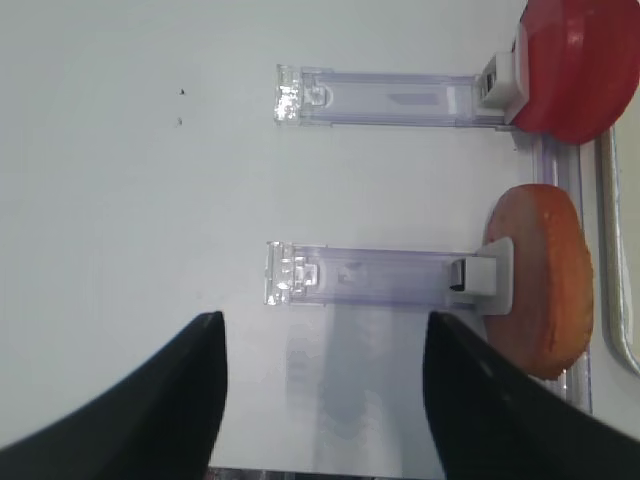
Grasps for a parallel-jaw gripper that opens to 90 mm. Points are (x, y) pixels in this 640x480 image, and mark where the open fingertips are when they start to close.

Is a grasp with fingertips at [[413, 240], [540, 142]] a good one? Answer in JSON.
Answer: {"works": false, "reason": "misses"}

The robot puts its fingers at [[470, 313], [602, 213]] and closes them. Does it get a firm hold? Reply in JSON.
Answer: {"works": true}

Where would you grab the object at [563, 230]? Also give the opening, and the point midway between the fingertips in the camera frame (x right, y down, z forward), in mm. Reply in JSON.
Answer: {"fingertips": [[468, 312], [602, 246]], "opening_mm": 70, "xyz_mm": [99, 28, 227]}

